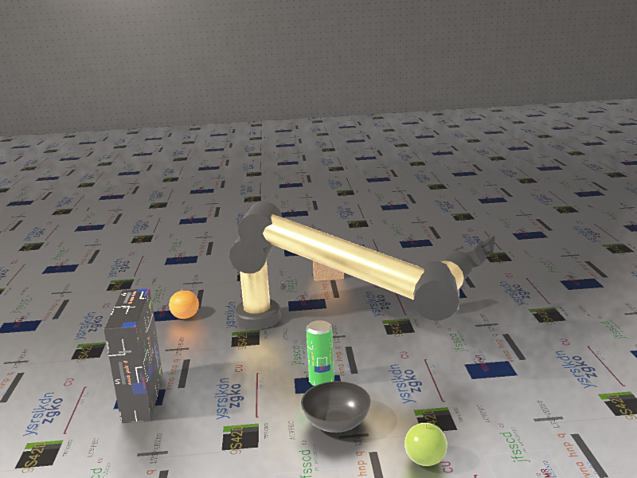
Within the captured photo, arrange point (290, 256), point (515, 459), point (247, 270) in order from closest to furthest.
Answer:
1. point (515, 459)
2. point (247, 270)
3. point (290, 256)

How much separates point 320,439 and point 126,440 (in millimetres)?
369

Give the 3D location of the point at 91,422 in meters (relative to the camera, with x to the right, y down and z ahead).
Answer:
(-0.451, 0.364, 1.309)

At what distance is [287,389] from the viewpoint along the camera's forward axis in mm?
1383

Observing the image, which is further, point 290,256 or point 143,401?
point 290,256

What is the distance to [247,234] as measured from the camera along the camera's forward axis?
5.069 ft

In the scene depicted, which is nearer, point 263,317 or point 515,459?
point 515,459

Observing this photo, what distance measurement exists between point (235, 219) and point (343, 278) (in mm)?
672

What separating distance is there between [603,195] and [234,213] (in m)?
1.384

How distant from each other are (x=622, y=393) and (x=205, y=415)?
83.3cm

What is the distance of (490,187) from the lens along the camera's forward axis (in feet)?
8.631

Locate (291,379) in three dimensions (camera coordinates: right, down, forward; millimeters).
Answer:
(-59, 302, 1419)

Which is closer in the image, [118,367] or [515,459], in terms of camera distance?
[515,459]

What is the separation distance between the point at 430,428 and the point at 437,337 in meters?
0.437

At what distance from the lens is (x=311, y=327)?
53.35 inches

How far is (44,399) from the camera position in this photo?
4.563 feet

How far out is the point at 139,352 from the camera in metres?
1.249

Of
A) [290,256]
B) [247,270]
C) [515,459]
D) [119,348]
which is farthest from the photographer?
[290,256]

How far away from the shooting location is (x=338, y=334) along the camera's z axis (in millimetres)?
1588

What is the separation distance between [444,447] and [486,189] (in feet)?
5.403

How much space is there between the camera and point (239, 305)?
1.682 metres

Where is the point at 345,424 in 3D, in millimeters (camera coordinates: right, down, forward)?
(50, 337, 1203)

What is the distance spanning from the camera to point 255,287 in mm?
1610
